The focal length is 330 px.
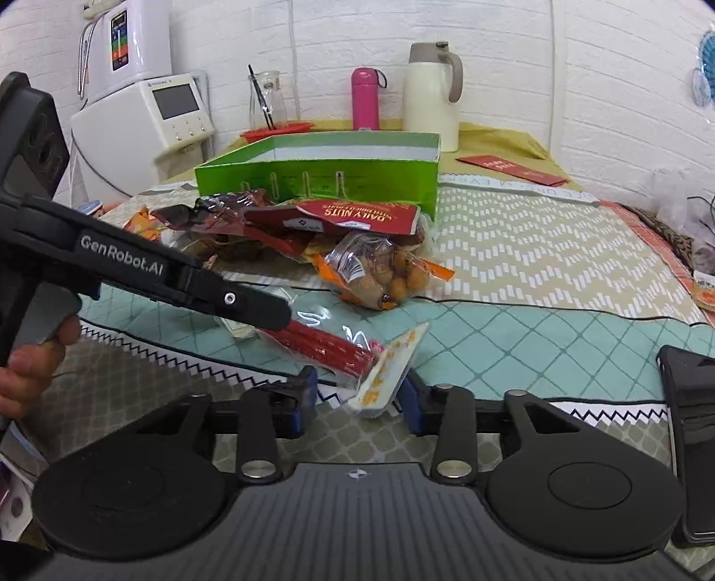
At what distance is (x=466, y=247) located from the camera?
28.6cm

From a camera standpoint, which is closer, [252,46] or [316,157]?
[316,157]

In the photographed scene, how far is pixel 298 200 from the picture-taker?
306 millimetres

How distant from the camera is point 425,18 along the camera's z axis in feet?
1.933

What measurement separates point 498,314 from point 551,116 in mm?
737

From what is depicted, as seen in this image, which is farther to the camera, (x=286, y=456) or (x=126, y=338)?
(x=126, y=338)

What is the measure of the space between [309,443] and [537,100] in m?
0.865

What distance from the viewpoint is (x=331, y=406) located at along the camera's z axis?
0.157 m

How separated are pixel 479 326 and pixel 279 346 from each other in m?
0.123

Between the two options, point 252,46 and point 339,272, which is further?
point 252,46

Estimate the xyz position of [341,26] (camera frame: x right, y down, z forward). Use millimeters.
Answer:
(-45, -663, 640)

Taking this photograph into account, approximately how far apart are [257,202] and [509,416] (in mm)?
280

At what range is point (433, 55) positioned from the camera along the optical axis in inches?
22.15

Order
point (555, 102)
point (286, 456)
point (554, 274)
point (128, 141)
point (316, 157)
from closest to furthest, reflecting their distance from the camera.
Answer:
point (286, 456) → point (554, 274) → point (316, 157) → point (555, 102) → point (128, 141)

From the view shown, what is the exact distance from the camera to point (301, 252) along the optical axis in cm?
24.7

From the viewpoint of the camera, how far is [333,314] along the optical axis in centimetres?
21.7

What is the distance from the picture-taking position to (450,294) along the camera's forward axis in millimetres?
227

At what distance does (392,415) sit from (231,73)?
988 mm

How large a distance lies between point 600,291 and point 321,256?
223mm

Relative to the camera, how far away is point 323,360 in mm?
174

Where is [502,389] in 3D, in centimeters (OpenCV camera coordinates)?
(7.4, 5.1, 15.6)

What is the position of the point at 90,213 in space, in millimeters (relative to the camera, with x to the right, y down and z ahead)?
(-692, -201, 635)

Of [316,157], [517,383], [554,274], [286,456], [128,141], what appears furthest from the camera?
[128,141]
